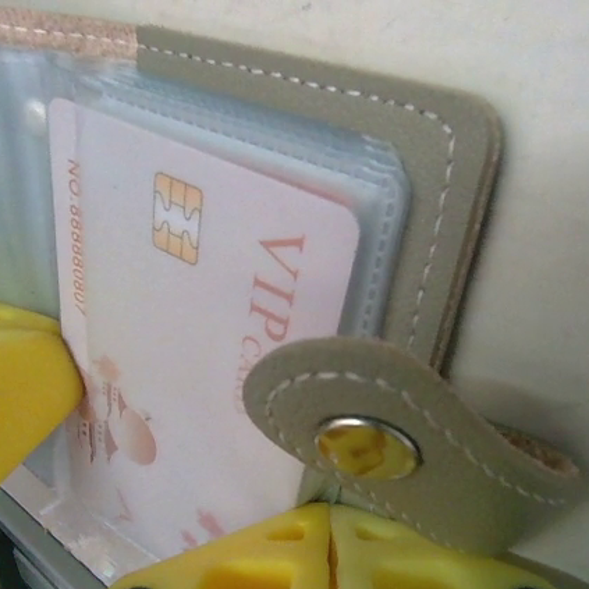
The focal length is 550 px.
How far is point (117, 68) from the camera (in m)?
0.083
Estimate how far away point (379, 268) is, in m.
0.064
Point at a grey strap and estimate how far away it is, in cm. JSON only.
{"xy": [469, 467], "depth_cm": 5.8}
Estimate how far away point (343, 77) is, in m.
0.063
